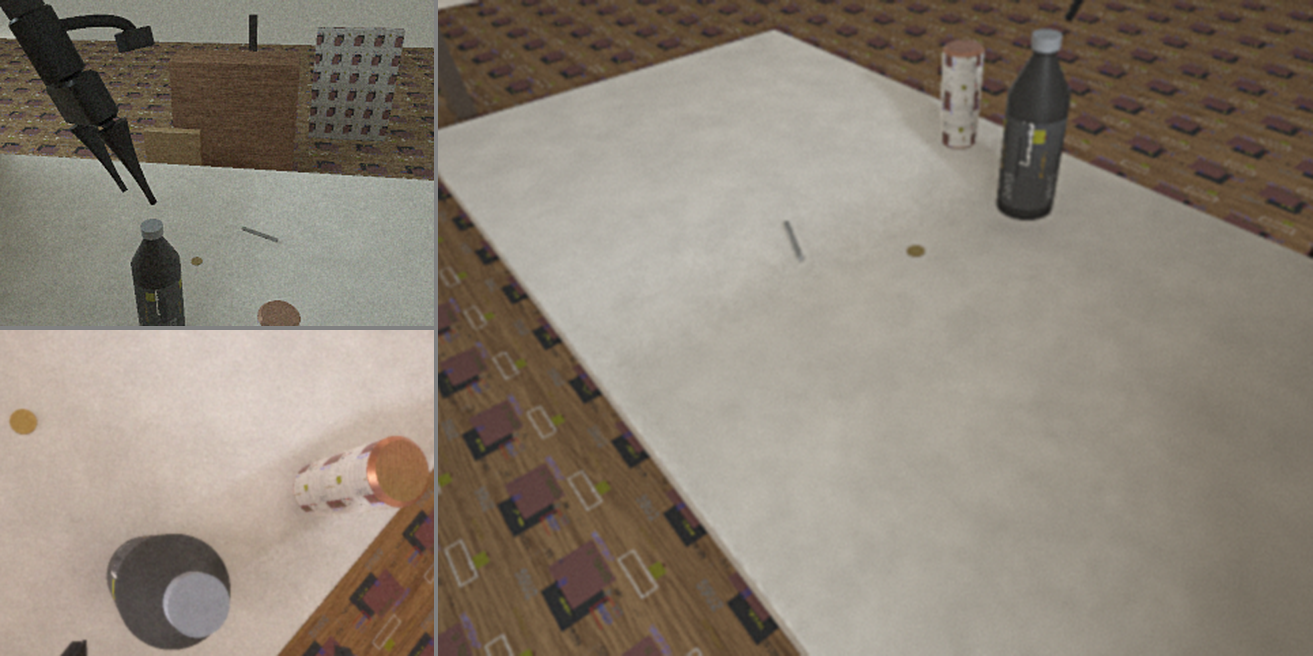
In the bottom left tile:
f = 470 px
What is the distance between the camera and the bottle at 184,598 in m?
0.218
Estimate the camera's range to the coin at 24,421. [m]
0.401
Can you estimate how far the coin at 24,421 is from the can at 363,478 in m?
0.280
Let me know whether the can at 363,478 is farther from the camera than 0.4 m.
no
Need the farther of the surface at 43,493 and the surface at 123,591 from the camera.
surface at 43,493
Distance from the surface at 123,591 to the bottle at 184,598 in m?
0.060
